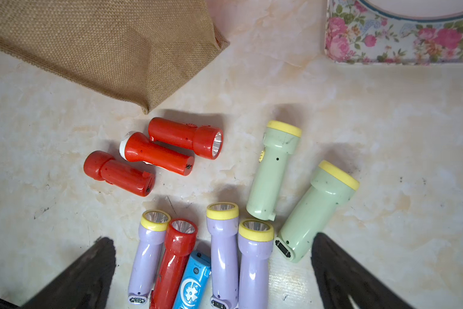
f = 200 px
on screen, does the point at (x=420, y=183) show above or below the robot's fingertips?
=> above
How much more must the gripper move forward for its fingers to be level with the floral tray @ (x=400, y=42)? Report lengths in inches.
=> 8.9
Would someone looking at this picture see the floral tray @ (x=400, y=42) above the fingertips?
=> yes
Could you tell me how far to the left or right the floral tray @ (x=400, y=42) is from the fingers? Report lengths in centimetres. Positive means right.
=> 24.5
